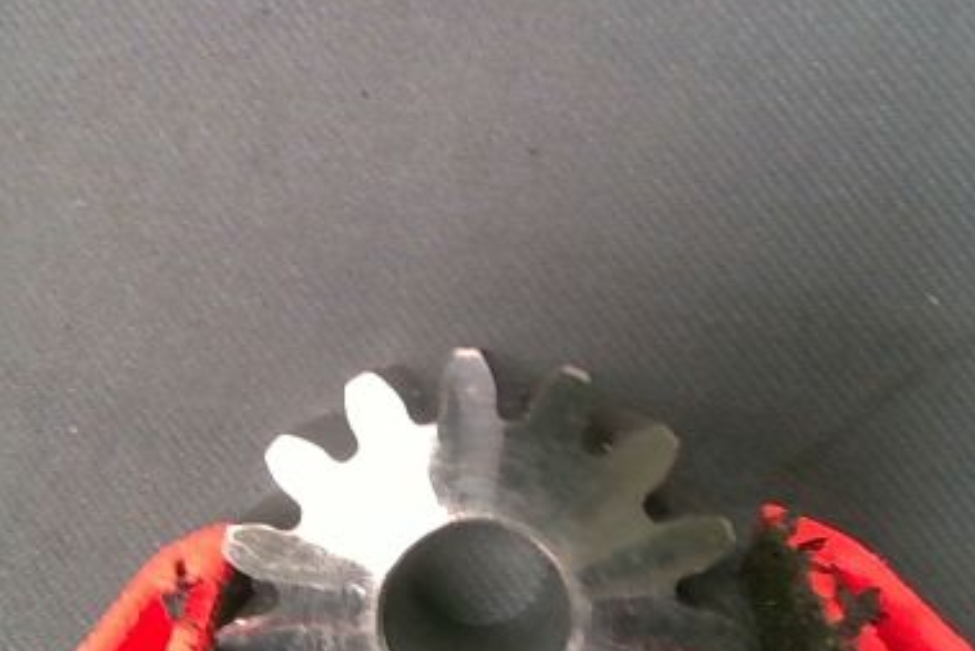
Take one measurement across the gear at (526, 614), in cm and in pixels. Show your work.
Real size ≈ 3.7 cm
Opposite edges: (255, 614), (711, 614)
Size in the image = 711 - 255 = 456 px
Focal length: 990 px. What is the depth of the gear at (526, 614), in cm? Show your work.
Distance from the camera = focal length × real size / size in the image = 990 × 3.7 / 456 = 8.0 cm
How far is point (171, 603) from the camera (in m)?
0.081
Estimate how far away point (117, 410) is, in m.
0.103
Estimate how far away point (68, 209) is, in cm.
10.3
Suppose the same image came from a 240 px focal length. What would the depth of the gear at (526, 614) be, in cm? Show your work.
Distance from the camera = focal length × real size / size in the image = 240 × 3.7 / 456 = 1.9 cm
